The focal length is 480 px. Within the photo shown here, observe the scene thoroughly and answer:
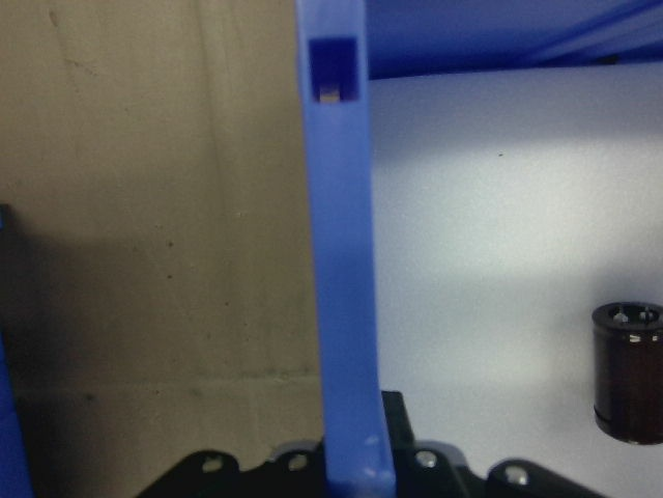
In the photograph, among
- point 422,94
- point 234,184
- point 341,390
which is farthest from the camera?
point 234,184

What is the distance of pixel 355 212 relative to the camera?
88 millimetres

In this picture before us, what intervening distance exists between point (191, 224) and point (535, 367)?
7.12 inches

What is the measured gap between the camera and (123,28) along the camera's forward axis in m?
0.218

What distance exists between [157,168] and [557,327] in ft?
0.672

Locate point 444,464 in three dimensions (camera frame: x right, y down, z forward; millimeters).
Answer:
(25, 50, 112)

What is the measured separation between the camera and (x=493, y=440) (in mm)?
241

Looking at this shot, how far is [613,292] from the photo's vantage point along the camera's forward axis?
222 mm

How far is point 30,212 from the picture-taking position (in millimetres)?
239

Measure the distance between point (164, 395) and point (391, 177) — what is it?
170 mm

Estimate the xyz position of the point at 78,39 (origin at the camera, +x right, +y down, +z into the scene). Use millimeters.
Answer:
(-118, -96, 220)

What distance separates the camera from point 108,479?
0.276m

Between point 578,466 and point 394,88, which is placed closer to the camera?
point 394,88

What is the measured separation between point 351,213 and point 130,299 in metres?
0.197

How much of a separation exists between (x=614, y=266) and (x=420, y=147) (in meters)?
0.104

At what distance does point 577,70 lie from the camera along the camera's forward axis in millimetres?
203

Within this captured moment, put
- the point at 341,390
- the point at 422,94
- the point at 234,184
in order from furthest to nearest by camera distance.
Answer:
the point at 234,184
the point at 422,94
the point at 341,390

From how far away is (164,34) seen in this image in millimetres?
218

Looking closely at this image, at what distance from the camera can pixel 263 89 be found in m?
0.223

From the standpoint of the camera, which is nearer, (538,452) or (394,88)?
(394,88)

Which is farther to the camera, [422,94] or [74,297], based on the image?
[74,297]

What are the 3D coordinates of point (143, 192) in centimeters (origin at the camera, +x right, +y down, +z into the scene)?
(-9.4, -2.7, 23.6)

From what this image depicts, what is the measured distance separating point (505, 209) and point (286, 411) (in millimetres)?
156
